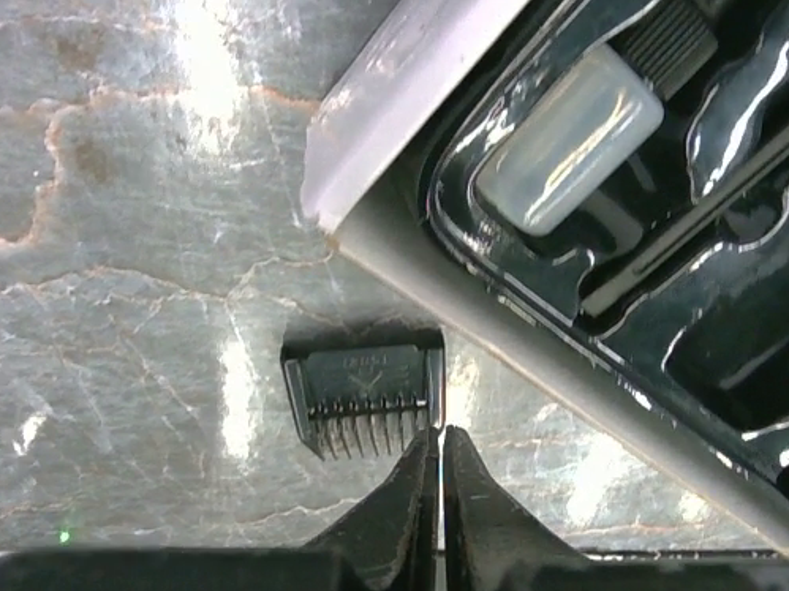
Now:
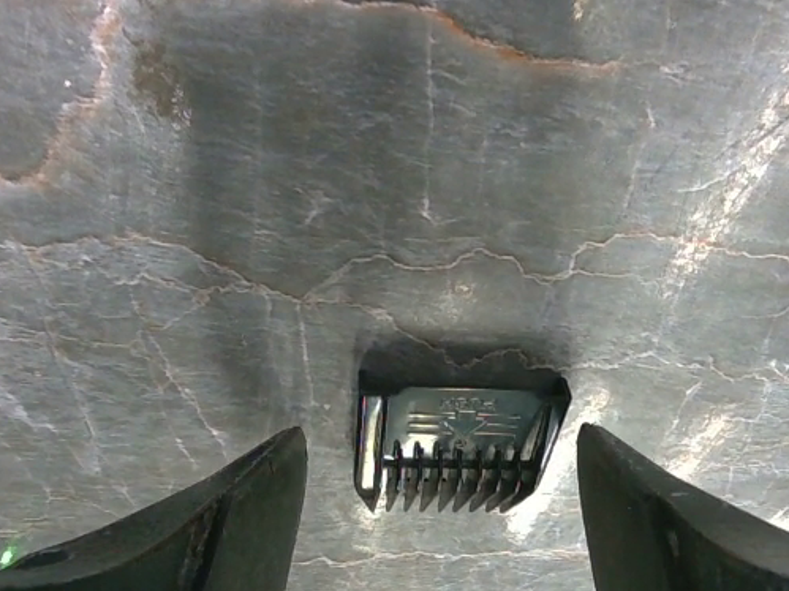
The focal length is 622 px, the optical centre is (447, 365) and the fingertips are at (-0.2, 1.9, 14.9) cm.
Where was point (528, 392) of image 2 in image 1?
[410, 346]
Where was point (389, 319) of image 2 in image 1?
[294, 305]
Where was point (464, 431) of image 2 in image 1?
[367, 383]
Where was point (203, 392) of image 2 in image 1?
[173, 377]
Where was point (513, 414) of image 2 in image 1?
[401, 365]
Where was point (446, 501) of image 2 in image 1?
[377, 445]
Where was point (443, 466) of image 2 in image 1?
[356, 414]
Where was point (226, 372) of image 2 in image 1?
[186, 359]
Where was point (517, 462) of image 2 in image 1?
[414, 403]
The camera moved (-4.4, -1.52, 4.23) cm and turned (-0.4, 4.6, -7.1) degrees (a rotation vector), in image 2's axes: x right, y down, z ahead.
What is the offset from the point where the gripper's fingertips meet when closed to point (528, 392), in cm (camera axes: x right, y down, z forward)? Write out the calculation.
Match in image 1: (410, 346)
Lens distortion: small
Corrected for the turn = (410, 346) rotated by (0.4, -4.6, 7.1) degrees = (363, 334)
Parallax in x = 363 - 528 = -165 px
Pixels from centre = 363 - 447 = -84 px
Depth = (focal length × move right - pixels from centre × move ahead) / parallax = (622 × (-4.4) - (-84) × 4.23) / (-165) = (-2736.8 - (-355.32)) / (-165) = -2381.48 / (-165) = 14.4 cm
Right of the camera = (x - centre x) × depth / focal length = (528 - 447) × 14.4 / 622 = 1.9 cm
Down from the camera = (y - centre y) × depth / focal length = (392 - 365) × 14.4 / 622 = 0.6 cm
From the fingertips = (right, down, depth) - fingertips = (1.9, 0.6, 14.4) - (-0.2, 1.9, 14.9) = (2.1, -1.3, -0.5) cm
Between the fingers? maybe
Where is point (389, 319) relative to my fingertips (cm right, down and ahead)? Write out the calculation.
Match in image 1: (294, 305)
Lens distortion: small
Corrected for the turn = (294, 305) rotated by (0.4, -4.6, 7.1) degrees = (249, 277)
Parallax in x = 249 - 389 = -140 px
Pixels from centre = 249 - 447 = -198 px
Depth = (focal length × move right - pixels from centre × move ahead) / parallax = (622 × (-4.4) - (-198) × 4.23) / (-140) = (-2736.8 - (-837.54)) / (-140) = -1899.26 / (-140) = 13.6 cm
Right of the camera = (x - centre x) × depth / focal length = (389 - 447) × 13.6 / 622 = -1.3 cm
Down from the camera = (y - centre y) × depth / focal length = (319 - 365) × 13.6 / 622 = -1.0 cm
From the fingertips = (right, down, depth) - fingertips = (-1.3, -1.0, 13.6) - (-0.2, 1.9, 14.9) = (-1.1, -2.9, -1.3) cm
Between the fingers? no
